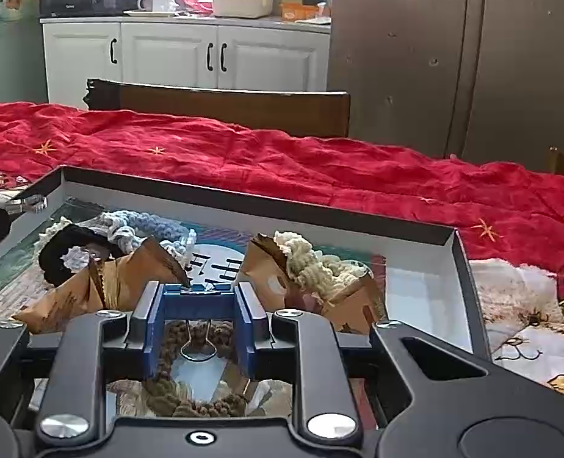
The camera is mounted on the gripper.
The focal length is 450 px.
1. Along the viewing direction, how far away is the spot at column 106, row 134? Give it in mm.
About 507 mm
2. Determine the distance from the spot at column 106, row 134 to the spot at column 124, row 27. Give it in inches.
About 57.1 in
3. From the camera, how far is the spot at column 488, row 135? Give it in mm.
About 1249 mm
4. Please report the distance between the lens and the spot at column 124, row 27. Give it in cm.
About 168.3 cm
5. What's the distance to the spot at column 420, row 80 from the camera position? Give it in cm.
About 123.3 cm
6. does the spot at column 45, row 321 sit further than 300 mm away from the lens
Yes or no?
No
